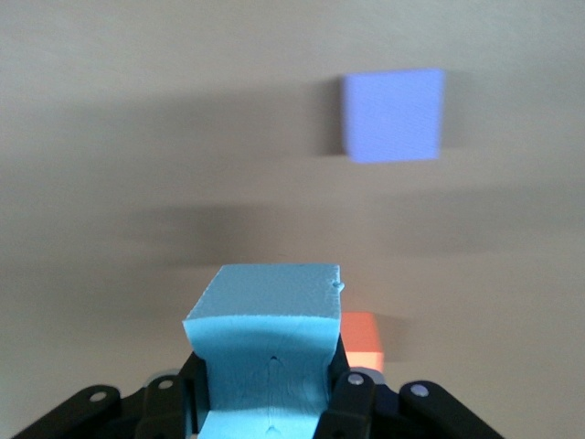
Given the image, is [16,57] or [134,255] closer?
[16,57]

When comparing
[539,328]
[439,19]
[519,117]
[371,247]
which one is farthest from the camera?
[539,328]

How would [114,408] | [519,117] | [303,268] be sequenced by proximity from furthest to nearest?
[519,117] > [303,268] > [114,408]

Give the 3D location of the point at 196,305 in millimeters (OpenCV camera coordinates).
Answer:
(-40, 34, 143)

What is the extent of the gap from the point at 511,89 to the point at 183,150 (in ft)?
0.898

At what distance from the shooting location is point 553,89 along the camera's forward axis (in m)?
0.274

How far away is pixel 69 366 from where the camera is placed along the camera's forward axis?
1.406 feet

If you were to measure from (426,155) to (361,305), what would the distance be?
0.185 m

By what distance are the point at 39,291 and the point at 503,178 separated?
480 millimetres

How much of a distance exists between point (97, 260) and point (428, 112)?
33.8 cm

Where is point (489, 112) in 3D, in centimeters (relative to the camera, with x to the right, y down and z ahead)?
(15.7, -8.8, 28.3)

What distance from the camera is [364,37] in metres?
0.266

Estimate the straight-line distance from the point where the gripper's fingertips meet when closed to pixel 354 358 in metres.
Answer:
0.193

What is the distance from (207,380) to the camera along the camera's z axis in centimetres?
13.5

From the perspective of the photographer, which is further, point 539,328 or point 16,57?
point 539,328

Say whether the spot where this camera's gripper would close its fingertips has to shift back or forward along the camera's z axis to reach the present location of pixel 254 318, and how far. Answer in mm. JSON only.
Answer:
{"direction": "back", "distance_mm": 32}

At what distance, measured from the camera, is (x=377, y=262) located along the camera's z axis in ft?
1.135

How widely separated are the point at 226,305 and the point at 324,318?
0.132 feet

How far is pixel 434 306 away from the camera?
36.4 centimetres

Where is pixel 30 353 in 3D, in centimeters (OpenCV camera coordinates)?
(-31.9, 16.0, 42.3)

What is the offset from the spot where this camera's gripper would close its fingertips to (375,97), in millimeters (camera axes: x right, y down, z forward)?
(63, -139, 64)

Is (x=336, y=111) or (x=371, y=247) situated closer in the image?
(x=336, y=111)

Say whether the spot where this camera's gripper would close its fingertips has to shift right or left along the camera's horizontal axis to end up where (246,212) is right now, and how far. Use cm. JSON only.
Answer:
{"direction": "left", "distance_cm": 3.4}

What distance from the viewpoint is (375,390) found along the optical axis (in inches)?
4.37

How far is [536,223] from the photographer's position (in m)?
0.320

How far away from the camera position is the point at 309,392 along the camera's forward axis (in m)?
0.133

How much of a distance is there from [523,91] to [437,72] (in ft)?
0.355
